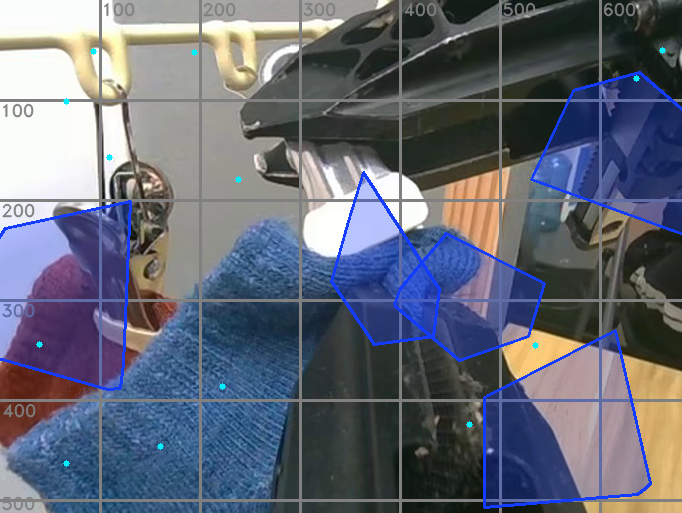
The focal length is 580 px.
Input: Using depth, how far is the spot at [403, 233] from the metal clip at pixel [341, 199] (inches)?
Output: 0.5 inches
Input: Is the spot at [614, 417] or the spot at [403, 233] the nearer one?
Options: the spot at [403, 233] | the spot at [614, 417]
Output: the spot at [403, 233]
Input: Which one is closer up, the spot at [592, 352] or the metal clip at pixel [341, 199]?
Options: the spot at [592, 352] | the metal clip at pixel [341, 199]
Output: the metal clip at pixel [341, 199]
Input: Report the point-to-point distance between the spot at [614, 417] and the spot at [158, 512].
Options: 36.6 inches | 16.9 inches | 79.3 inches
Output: 16.9 inches
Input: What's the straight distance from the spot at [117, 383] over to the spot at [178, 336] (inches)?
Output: 0.5 inches
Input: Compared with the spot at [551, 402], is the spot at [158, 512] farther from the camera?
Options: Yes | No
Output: No
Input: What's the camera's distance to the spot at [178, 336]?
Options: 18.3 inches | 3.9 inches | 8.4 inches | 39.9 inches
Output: 3.9 inches
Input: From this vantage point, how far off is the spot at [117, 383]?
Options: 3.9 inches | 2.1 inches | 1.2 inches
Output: 3.9 inches
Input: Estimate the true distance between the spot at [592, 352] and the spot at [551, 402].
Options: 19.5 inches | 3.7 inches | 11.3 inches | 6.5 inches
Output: 3.7 inches
